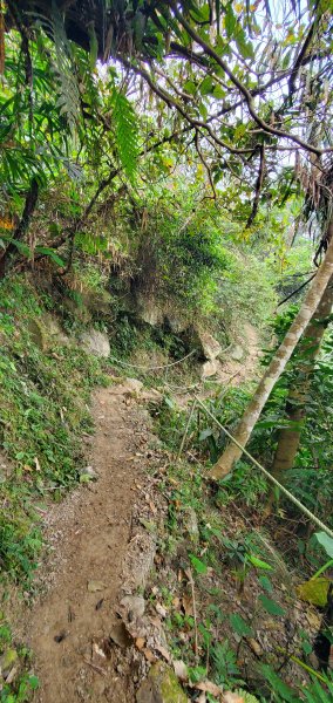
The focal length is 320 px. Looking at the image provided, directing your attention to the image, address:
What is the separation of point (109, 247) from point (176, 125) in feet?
10.3

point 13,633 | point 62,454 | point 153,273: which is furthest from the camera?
point 153,273

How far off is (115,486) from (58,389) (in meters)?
1.40

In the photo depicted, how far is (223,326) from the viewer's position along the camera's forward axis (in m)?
10.9

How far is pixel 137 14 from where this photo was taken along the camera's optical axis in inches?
42.1

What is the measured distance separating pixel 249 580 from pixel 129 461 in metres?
1.79

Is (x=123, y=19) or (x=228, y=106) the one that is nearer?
(x=123, y=19)

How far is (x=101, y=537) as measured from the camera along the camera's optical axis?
2748mm

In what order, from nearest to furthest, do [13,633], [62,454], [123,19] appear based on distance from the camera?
[123,19]
[13,633]
[62,454]

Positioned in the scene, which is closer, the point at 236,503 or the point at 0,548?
the point at 0,548

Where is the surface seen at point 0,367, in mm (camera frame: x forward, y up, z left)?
(3180, -159, 1670)

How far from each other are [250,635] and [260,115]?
425cm

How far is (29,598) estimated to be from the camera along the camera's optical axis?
81.7 inches

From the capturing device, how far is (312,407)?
366 cm

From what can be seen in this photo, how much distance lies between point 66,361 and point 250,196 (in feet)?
11.0

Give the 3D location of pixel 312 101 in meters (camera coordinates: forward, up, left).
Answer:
(2.21, 1.75, -1.02)

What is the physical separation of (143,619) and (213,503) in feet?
5.74

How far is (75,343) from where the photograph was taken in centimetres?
544

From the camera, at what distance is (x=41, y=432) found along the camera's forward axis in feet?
10.4

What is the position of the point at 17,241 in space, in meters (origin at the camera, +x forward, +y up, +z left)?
(3.21, 1.12, 1.52)

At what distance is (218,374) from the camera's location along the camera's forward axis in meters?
9.84

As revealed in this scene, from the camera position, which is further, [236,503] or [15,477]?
[236,503]

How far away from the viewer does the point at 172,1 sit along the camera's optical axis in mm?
1037
